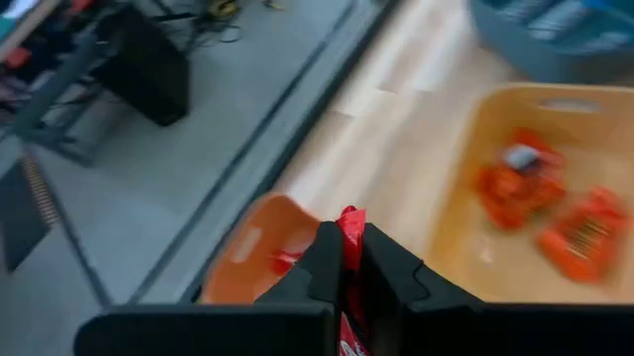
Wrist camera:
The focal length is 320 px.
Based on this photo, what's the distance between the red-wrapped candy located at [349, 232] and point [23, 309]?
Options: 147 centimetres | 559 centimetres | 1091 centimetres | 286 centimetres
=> 286 centimetres
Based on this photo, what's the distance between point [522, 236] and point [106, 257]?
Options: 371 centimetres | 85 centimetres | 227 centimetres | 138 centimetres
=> 227 centimetres
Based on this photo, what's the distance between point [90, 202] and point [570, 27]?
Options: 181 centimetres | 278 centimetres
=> 278 centimetres
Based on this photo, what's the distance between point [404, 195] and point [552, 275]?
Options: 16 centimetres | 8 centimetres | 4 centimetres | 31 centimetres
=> 16 centimetres
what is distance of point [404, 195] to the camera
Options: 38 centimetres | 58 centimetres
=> 38 centimetres
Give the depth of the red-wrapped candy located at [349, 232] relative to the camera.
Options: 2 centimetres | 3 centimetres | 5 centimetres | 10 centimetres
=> 10 centimetres
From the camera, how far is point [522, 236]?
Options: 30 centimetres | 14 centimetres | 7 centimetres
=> 30 centimetres
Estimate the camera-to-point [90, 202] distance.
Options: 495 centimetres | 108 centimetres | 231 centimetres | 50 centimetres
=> 231 centimetres
